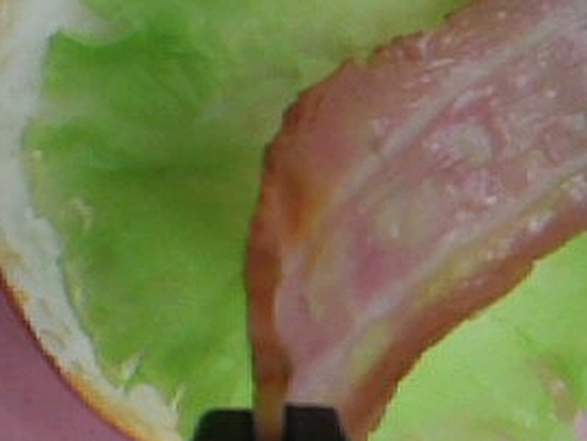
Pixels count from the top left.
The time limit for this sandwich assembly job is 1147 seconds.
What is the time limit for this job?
1147 seconds
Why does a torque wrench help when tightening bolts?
It lets you tighten a bolt to a set torque, so it is neither too loose nor too tight.
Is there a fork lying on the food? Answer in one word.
No
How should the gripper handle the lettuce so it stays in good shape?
Grip it lightly and lift it slowly, because it can tear or bruise easily.
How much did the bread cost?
I can't tell what the bread cost from a photo.
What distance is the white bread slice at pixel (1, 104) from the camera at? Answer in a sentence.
Its depth is about 16.0 cm.
